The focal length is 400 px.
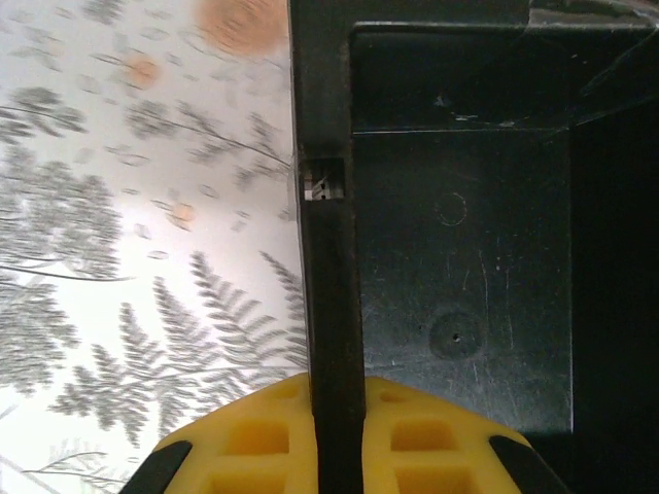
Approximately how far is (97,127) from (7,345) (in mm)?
101

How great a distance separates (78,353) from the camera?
0.560 feet

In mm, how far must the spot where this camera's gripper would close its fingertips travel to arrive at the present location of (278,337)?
85

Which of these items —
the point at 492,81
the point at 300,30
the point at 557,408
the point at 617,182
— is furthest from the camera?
the point at 557,408

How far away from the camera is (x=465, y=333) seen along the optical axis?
15.6 cm

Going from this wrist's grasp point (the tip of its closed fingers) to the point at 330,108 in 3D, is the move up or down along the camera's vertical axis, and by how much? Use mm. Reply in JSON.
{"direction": "up", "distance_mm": 58}

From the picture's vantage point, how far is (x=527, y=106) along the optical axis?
12.7 centimetres

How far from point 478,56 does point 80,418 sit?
19.9 cm

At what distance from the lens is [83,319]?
17.1cm

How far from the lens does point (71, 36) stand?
17.6 cm

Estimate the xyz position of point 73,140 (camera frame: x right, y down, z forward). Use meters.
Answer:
(-0.114, -0.047, 0.174)

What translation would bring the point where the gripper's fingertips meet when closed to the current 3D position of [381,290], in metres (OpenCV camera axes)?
(0.016, -0.018, 0.058)

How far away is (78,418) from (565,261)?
0.700ft

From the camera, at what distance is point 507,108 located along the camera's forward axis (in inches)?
5.05

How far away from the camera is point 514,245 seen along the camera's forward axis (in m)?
0.157

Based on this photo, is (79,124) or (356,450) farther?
(79,124)

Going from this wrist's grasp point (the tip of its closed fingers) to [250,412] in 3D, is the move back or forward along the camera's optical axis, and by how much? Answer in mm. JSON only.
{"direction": "back", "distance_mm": 21}

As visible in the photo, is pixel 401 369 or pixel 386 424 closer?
pixel 386 424

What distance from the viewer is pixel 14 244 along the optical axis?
0.171m

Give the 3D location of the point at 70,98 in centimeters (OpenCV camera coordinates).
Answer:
(-11.6, -6.6, 17.5)

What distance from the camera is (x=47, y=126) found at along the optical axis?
0.174 m

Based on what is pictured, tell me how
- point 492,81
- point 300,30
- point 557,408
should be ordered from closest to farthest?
1. point 300,30
2. point 492,81
3. point 557,408

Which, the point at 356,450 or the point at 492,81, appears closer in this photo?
the point at 356,450

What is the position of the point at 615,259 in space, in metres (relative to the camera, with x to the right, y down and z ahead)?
(0.102, 0.004, 0.143)

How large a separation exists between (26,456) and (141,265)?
9.3cm

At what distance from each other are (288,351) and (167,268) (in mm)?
64

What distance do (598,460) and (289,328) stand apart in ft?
0.441
